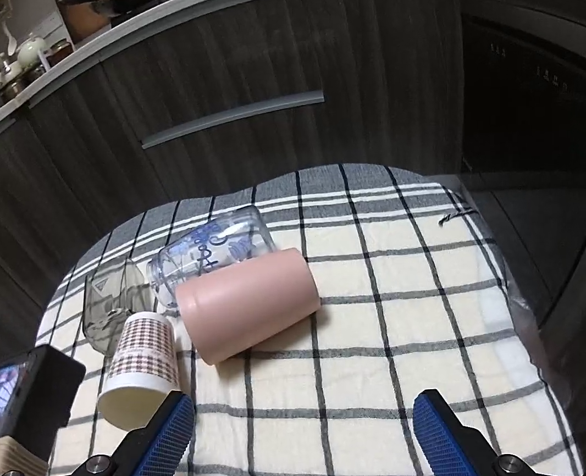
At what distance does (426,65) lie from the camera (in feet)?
2.69

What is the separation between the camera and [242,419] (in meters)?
0.23

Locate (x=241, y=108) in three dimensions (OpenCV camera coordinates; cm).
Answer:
(-15.3, -39.4, 95.0)

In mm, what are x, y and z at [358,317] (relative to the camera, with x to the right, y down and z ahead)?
(56, 68, 281)

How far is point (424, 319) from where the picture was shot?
0.26 meters

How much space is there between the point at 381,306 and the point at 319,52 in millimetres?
797

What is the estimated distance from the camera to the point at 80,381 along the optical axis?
0.13 meters

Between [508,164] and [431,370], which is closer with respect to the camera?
[431,370]

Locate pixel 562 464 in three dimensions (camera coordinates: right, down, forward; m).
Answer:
(0.195, 0.148, 0.140)

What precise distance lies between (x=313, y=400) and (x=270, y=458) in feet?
0.18

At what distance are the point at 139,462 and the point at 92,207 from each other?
1.36 metres

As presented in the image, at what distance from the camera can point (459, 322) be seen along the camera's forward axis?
252 millimetres

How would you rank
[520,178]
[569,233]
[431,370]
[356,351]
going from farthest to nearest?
[520,178]
[569,233]
[356,351]
[431,370]

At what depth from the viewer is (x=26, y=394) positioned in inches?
3.80

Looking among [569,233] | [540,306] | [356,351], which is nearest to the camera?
[356,351]

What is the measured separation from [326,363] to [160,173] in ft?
3.36

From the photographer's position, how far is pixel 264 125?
988 millimetres

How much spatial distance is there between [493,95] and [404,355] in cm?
71.7

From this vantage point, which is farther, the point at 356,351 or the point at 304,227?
the point at 304,227

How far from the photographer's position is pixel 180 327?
0.32m

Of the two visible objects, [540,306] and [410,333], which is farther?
[540,306]

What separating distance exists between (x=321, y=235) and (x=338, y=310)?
103 millimetres

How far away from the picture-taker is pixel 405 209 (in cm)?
37.1
